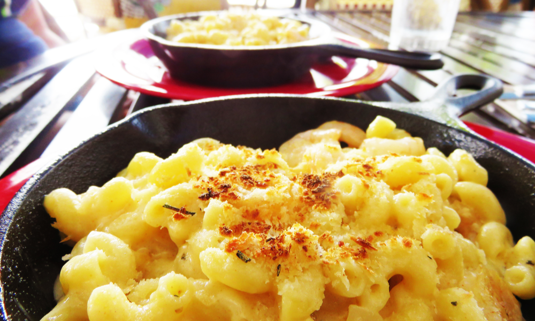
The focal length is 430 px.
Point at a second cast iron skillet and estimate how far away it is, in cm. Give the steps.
Location: (262, 56)
Opposite edges: (155, 54), (440, 59)
Span in the image = √((440 - 155)² + (59 - 54)²) = 285 px
Physical span ≈ 24.1 cm
Depth = focal length × physical span / span in the image = 430 × 24.1 / 285 = 36.4 cm
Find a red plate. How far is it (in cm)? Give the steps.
Location: (314, 83)
Opposite edges: (98, 70), (391, 76)
Span in the image = √((391 - 98)² + (76 - 70)²) = 293 px
Physical span ≈ 27.0 cm
Depth = focal length × physical span / span in the image = 430 × 27.0 / 293 = 39.6 cm
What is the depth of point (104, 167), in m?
0.245
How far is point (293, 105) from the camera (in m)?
0.283
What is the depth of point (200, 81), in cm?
37.3
